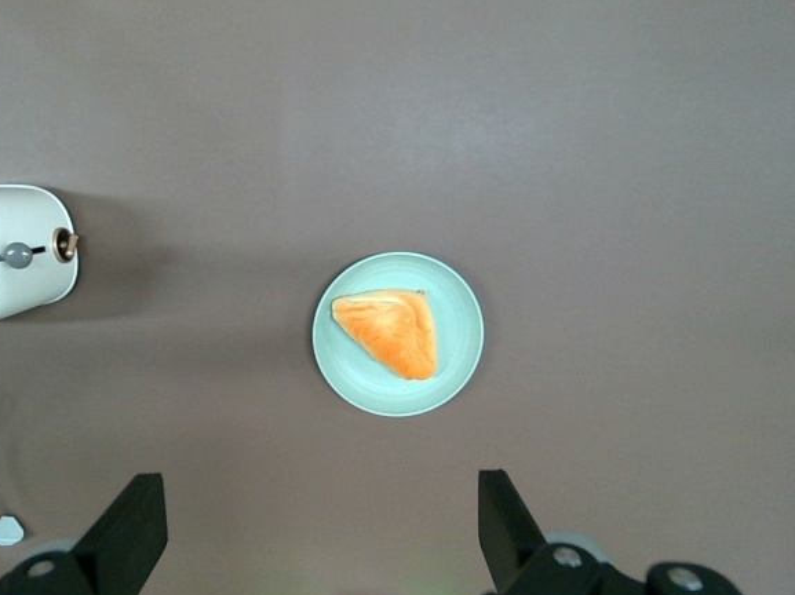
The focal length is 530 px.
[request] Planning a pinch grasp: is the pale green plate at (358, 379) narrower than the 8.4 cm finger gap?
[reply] nope
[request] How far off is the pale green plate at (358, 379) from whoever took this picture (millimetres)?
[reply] 642 mm
